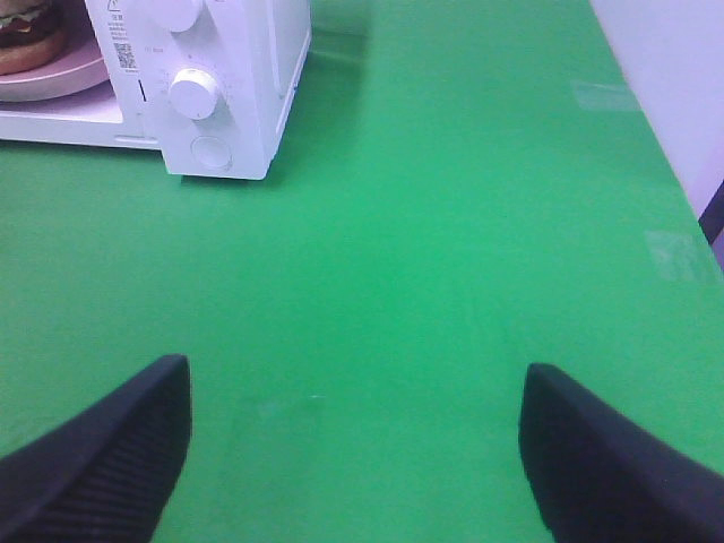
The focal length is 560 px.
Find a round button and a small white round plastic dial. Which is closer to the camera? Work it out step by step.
Round button: at (212, 152), depth ~ 49.3 cm
Small white round plastic dial: at (195, 93), depth ~ 43.8 cm
Compare the depths: 43.8 < 49.3
Answer: small white round plastic dial
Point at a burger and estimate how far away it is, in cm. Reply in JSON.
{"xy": [31, 23], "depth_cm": 55.7}
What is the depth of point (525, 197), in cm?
52.7
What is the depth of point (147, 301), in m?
0.435
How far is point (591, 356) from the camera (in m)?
0.410
